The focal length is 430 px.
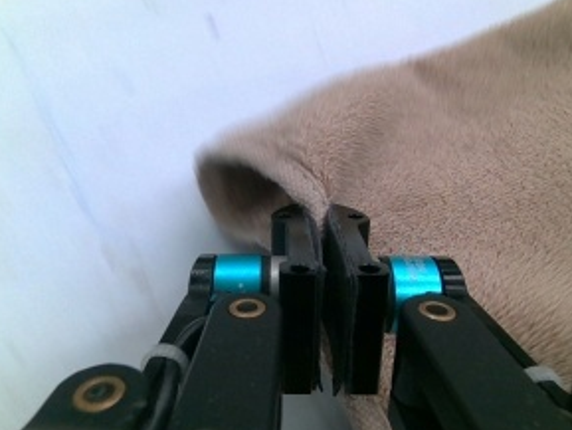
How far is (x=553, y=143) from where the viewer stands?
0.186 m

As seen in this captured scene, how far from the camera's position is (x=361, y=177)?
168mm

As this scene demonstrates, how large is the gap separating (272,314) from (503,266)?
0.351 ft

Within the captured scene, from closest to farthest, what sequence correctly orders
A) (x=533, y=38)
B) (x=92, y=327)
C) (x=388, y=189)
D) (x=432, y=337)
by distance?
(x=432, y=337) → (x=92, y=327) → (x=388, y=189) → (x=533, y=38)

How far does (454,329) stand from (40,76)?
203 mm

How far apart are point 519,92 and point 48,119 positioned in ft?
0.694

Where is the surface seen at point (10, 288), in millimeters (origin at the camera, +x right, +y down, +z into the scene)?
(-90, 24, 136)

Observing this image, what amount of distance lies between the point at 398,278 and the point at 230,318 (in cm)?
3.4

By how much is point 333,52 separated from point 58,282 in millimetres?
168

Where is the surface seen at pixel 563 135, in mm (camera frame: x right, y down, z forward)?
(120, -34, 189)

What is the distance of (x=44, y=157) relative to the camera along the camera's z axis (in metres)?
0.167

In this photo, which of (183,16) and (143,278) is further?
(183,16)

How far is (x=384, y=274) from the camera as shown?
0.259 feet

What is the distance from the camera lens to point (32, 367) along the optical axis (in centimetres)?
12.4

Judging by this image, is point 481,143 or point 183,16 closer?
point 481,143

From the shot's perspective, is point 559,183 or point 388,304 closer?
point 388,304

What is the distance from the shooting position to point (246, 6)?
0.786ft

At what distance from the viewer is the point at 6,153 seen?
6.54 inches

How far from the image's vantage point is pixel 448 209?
0.165 metres

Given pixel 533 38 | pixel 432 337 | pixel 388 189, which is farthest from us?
pixel 533 38

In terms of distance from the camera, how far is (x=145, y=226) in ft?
0.507

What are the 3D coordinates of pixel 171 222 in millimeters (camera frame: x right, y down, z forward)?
(-42, 3, 157)

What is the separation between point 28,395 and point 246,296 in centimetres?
8.9
